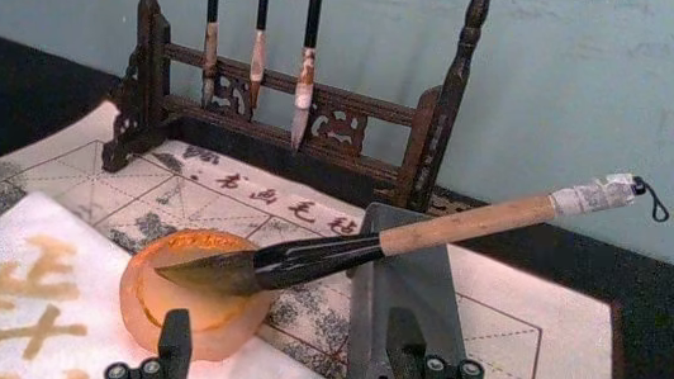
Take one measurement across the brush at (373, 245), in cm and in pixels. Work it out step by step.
Real size ≈ 23.8 cm
Edges: (181, 285), (644, 191)
Size in pixels = √((644 − 181)² + (285 − 191)²) = 472 px
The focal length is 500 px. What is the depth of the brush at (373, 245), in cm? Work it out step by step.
Depth = focal length × real size / size in pixels = 500 × 23.8 / 472 = 25.2 cm
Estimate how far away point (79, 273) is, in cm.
32.6
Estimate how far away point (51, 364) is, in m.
0.27
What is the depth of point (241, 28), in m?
0.53
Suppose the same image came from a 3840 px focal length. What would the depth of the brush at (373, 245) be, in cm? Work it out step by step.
Depth = focal length × real size / size in pixels = 3840 × 23.8 / 472 = 193.6 cm
